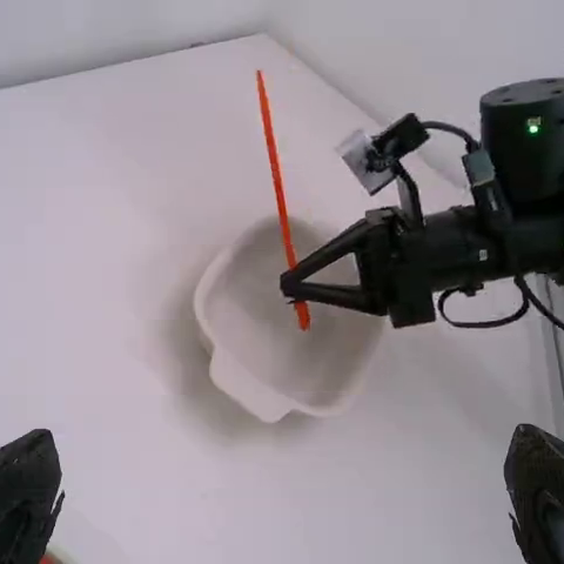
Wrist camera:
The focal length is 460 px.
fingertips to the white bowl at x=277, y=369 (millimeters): 272
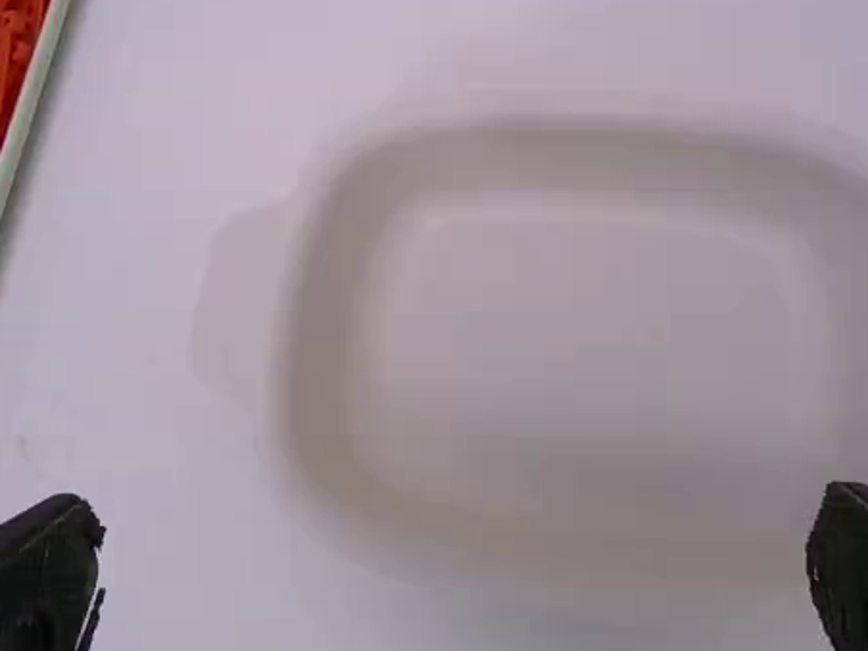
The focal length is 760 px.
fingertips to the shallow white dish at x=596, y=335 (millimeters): 165
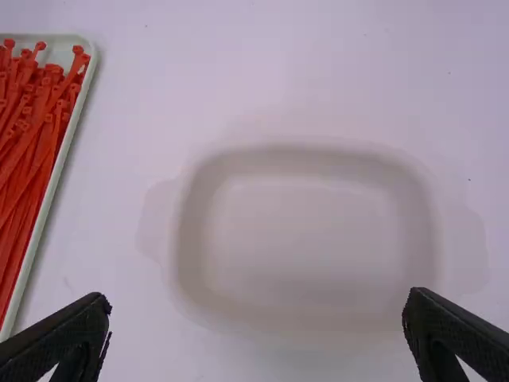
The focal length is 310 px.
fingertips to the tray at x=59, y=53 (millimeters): 375
